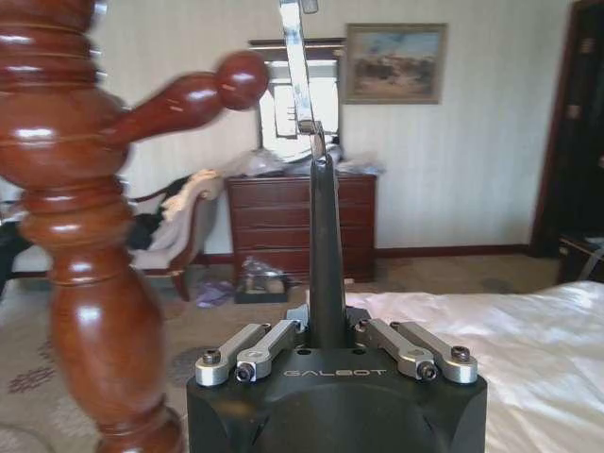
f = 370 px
| depth to the wooden post seen at (80, 237) | 0.8 ft. |
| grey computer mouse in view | False. |
| Distance (the surface at (135, 363), the surface at (449, 220)) | 11.6 ft. |
